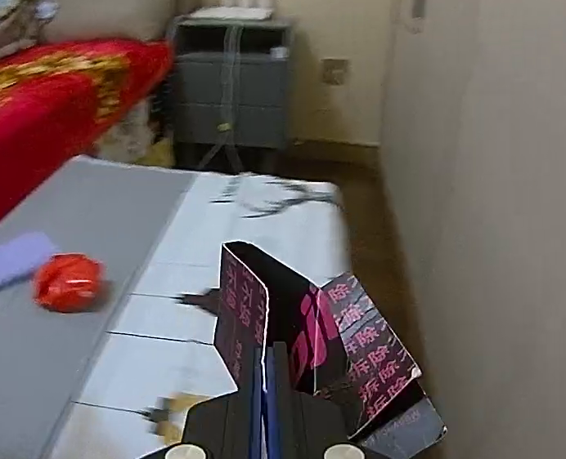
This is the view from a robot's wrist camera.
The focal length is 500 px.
how much deeper in the frame is the table @ x=66, y=340 than the creased black carton @ x=328, y=348
[A] 17 cm
[B] 31 cm
B

Checking: how far is point x=519, y=130 from my camera right now?
[A] 96 cm
[B] 173 cm
[C] 29 cm
[D] 53 cm
D

I need the depth offset of point x=388, y=396 relative to point x=205, y=415, please. Roughly is fine.
3 cm

how far away is point x=449, y=20 from the camera in this shot
[A] 46 cm
[B] 85 cm
B

Checking: how far is point x=419, y=56 from my camera right now?
[A] 68 cm
[B] 111 cm
B

closest to cam between point x=328, y=92 and point x=235, y=26?
[A] point x=235, y=26
[B] point x=328, y=92
A

